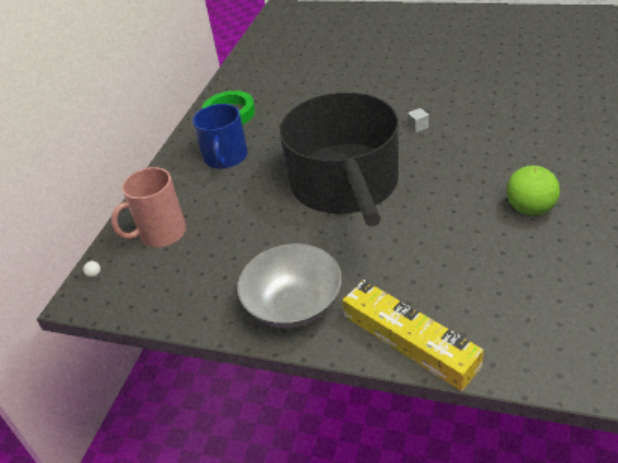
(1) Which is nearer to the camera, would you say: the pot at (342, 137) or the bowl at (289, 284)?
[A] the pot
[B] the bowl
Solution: [B]
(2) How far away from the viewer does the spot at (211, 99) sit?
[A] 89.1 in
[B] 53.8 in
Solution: [B]
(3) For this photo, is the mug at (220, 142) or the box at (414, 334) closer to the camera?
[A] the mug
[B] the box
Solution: [B]
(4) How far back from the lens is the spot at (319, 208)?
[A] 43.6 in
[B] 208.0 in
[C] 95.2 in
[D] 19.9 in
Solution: [A]
